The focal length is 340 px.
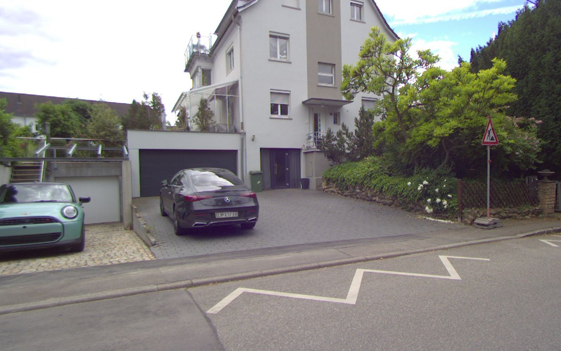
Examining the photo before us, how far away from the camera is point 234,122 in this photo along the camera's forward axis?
19.1m

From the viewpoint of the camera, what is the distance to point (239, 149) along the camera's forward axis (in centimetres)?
1750

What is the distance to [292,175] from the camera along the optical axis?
19.1 m

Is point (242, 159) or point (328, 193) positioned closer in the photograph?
point (328, 193)

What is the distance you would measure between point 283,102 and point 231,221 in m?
14.0

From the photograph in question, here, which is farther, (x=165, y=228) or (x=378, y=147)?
(x=378, y=147)

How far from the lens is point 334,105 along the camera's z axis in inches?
775

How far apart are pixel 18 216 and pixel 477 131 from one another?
38.1 ft

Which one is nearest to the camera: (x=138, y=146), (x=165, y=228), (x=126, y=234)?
(x=165, y=228)

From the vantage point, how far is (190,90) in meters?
18.8

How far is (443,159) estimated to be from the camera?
1126 cm

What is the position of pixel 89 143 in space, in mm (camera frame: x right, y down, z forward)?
(-8987, -1467, 16867)

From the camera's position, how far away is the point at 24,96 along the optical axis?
160 feet

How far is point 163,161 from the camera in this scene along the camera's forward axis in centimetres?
1648

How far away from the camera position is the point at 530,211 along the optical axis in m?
11.3

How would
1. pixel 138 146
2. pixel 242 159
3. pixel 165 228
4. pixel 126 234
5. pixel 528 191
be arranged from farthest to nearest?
pixel 242 159
pixel 138 146
pixel 528 191
pixel 126 234
pixel 165 228

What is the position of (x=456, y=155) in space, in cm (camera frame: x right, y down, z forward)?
(676, -75, 1285)

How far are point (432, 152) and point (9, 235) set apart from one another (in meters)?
11.7

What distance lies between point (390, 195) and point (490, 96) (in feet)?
14.6

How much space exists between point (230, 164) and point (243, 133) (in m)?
1.59

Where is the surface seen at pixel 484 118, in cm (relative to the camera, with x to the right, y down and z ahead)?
(557, -150, 908)

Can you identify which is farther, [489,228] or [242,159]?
[242,159]

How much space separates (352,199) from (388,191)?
4.92ft
